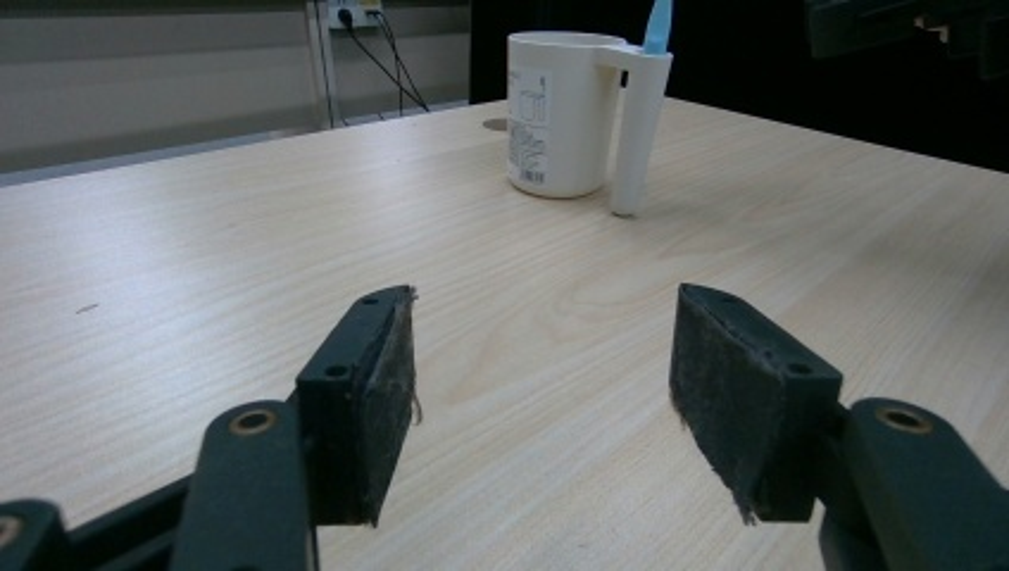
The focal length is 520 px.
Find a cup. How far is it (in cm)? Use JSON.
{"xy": [565, 65], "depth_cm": 30.5}
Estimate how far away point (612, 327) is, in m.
0.236
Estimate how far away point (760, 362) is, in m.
0.071
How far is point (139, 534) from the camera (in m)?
0.063
